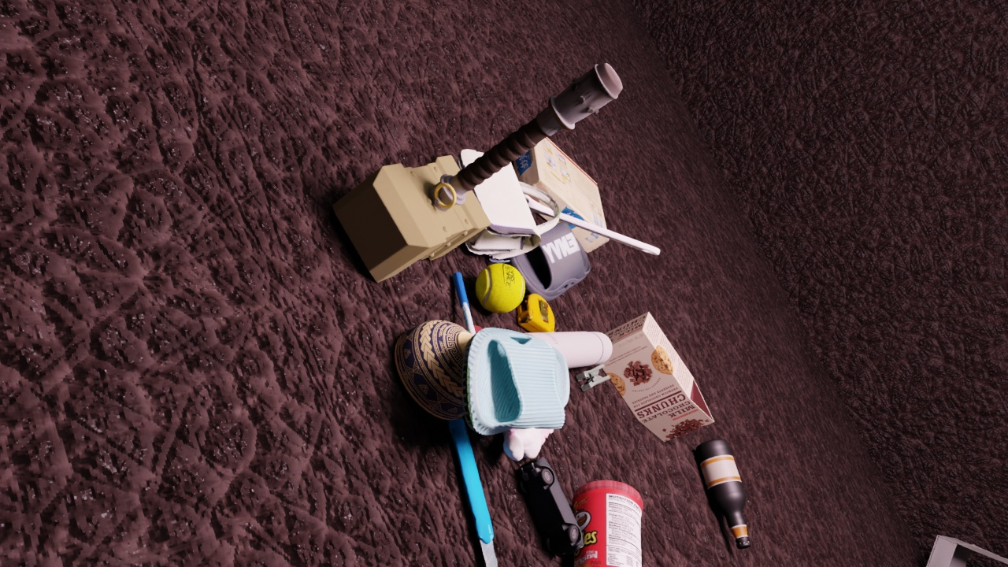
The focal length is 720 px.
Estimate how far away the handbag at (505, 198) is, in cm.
104.9
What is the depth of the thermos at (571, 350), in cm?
103.3
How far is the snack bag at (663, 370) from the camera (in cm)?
118.1
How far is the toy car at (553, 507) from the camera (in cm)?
83.4
